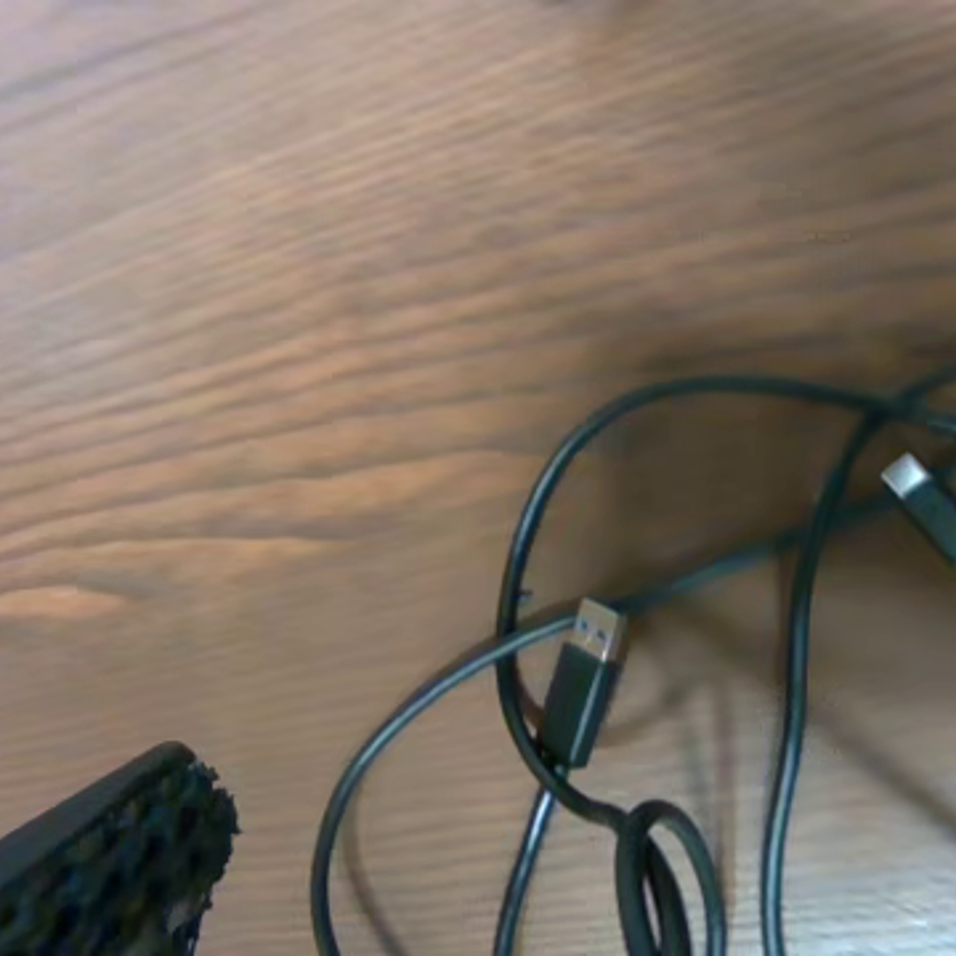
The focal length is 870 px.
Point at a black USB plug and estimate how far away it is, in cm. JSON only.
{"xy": [590, 659], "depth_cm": 20.7}
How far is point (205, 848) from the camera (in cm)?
9.2
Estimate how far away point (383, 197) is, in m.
0.27
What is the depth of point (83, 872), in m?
0.07
